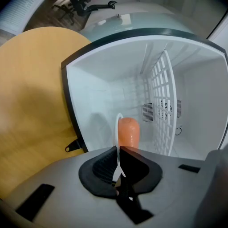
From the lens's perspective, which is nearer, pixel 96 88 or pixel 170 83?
pixel 170 83

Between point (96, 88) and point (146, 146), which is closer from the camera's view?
point (96, 88)

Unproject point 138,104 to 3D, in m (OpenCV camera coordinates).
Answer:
(0.113, -0.045, 0.300)

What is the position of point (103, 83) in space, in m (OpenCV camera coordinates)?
(-0.045, -0.123, 0.261)

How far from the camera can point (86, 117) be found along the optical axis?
0.170 metres

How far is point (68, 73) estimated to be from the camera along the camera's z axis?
12.5cm

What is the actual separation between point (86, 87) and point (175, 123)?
24.1 centimetres

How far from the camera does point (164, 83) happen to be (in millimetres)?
134

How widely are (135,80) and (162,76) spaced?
147mm

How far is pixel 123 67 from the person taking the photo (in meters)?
0.172

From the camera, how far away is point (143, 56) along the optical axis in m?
0.122

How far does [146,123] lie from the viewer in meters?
0.313

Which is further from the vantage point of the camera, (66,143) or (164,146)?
(164,146)

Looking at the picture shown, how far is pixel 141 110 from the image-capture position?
0.994 ft

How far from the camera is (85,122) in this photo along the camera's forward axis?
165 millimetres

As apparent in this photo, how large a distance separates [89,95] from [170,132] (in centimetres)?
24.1

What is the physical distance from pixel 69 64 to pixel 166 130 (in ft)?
0.995

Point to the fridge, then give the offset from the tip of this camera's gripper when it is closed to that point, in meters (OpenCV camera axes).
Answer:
[99, 93], offset (-0.067, -0.127, 0.124)
